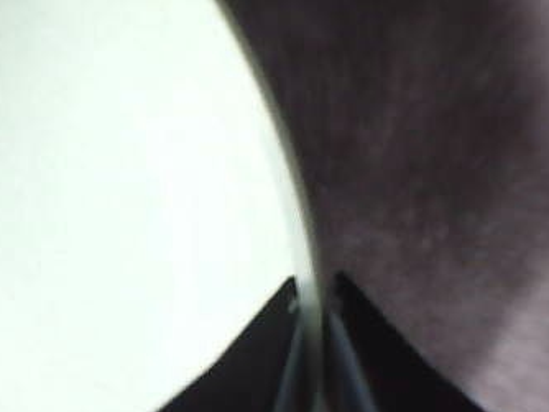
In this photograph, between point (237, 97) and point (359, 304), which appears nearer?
point (359, 304)

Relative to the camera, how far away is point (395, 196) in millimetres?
174

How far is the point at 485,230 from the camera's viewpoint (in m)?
0.163

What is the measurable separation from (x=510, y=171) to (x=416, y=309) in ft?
0.131

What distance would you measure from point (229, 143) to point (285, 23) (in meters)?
0.053

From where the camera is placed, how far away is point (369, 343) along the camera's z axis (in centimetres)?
10.4

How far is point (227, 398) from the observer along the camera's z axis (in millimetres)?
90

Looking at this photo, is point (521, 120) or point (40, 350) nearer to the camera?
point (521, 120)

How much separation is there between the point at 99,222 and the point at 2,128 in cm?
3.4

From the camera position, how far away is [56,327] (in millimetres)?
188

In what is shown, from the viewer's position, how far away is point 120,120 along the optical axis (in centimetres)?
16.1

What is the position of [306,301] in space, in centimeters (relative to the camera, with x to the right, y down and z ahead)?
(0.5, 1.5, 11.7)

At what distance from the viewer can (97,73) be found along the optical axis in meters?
0.159

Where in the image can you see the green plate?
(25, 140)

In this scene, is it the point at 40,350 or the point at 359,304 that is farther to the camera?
the point at 40,350

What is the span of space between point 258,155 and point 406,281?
55 mm

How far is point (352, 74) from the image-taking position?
0.176m

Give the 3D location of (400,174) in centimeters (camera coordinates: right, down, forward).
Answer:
(3.0, -0.7, 17.2)
